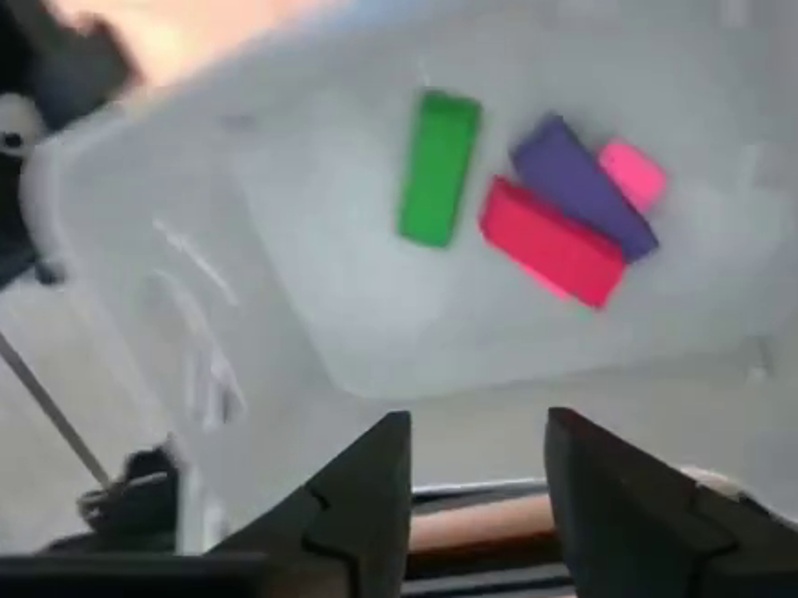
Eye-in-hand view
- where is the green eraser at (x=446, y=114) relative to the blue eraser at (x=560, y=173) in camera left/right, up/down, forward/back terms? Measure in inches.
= 1.3 to the left, then 0.8 up, then 0.3 forward
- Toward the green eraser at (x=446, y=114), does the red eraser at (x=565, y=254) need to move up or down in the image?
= up
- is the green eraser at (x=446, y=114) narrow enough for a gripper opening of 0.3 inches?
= Nope.
